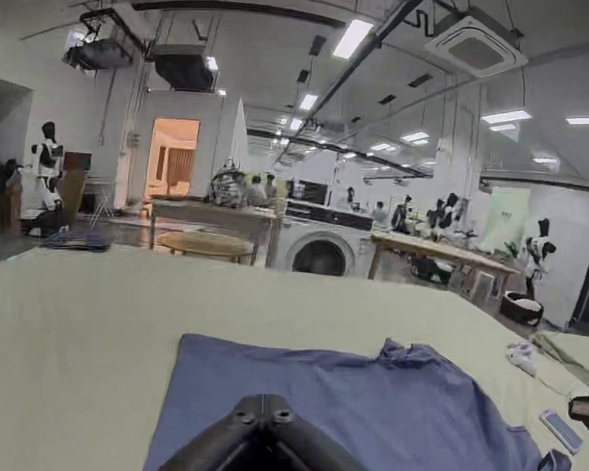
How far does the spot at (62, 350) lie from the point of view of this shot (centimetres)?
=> I'd say 33.1 cm.
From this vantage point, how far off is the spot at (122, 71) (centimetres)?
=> About 472.6 cm from the camera.
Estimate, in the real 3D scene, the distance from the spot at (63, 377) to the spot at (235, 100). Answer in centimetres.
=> About 686.5 cm, straight-line.
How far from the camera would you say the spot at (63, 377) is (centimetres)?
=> Roughly 27.7 cm from the viewpoint.
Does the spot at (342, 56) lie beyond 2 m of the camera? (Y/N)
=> Y
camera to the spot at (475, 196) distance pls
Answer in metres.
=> I'd estimate 6.319 m.
